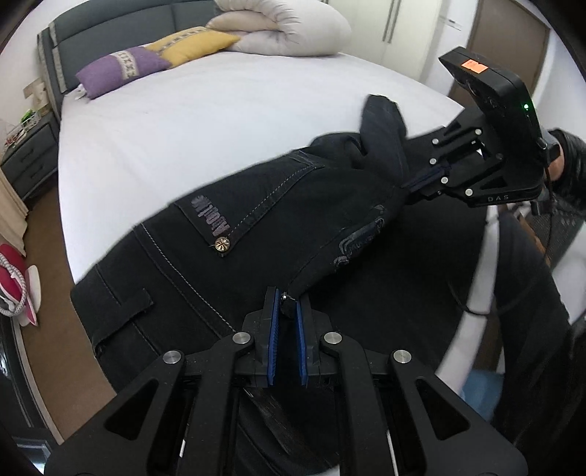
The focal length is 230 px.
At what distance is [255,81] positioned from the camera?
561mm

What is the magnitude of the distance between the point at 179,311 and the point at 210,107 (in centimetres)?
45.9

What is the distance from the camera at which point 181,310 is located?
0.142m

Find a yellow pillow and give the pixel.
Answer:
(190, 44)

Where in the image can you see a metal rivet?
(222, 244)

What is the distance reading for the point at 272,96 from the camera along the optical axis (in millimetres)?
488

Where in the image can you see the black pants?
[256,234]

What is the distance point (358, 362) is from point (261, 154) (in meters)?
0.319

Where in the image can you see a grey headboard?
(121, 25)

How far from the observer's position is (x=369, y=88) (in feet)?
2.170

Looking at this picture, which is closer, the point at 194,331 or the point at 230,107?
the point at 194,331

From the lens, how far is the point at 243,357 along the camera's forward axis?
7.6cm

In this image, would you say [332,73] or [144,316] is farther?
[332,73]

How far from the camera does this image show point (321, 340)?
0.269 ft

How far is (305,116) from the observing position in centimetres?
42.8

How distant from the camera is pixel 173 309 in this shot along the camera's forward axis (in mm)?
142

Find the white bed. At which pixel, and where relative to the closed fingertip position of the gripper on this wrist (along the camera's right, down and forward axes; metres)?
[183,121], offset (-0.212, -0.280, 0.254)

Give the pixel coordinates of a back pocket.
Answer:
(238,194)

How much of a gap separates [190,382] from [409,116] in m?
0.763

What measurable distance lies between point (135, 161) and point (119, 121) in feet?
0.824

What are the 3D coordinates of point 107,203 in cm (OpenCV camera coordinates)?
(-25.5, -5.2, 24.5)

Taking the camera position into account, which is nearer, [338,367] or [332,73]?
[338,367]

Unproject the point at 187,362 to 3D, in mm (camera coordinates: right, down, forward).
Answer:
(-38, 47, 72)
